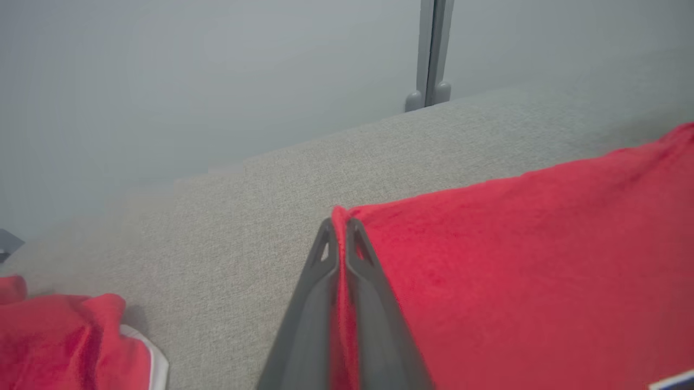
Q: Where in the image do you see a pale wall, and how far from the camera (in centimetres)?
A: (217, 81), 44 cm
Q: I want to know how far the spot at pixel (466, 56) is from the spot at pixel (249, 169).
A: Approx. 54 cm.
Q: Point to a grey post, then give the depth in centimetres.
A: (435, 53), 55 cm
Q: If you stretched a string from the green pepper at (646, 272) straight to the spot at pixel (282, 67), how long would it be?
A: Not in this picture.
